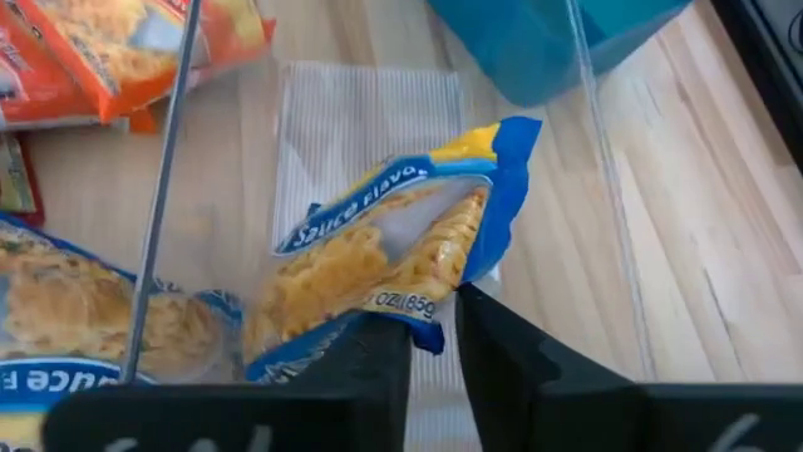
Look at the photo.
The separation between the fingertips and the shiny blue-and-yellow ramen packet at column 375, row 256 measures 2.1 cm.
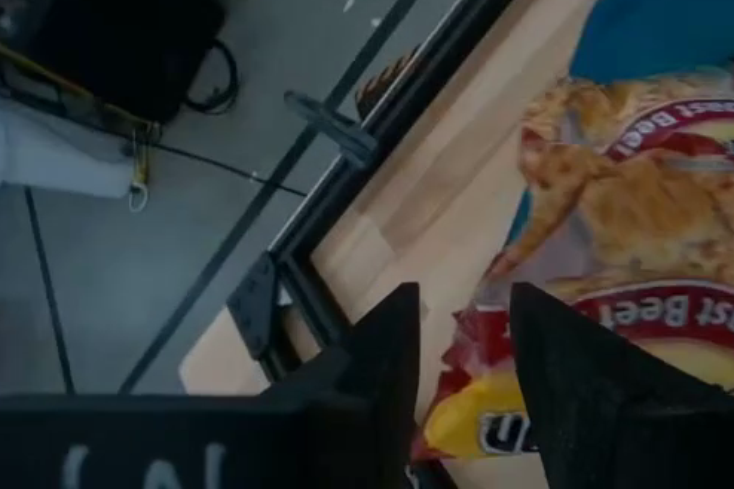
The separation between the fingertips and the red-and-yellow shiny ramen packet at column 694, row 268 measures 9.5 cm.
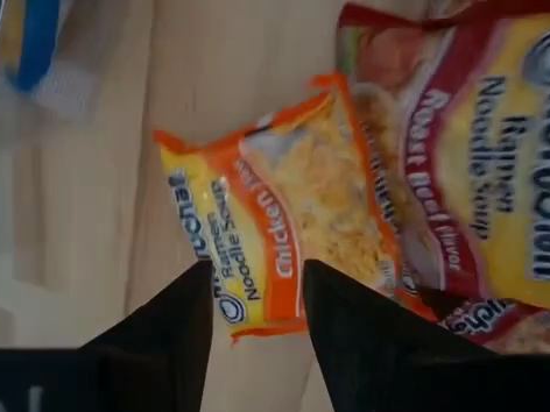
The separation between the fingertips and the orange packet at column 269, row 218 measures 6.7 cm.
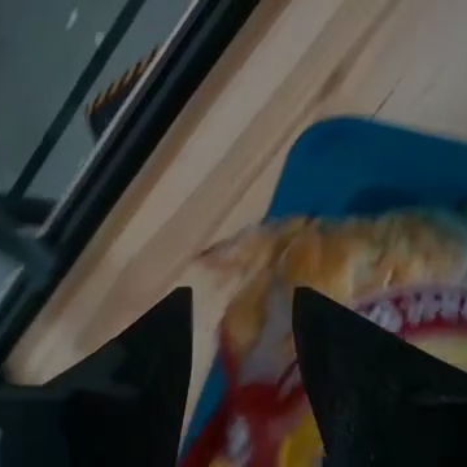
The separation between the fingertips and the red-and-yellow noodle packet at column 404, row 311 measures 4.8 cm.
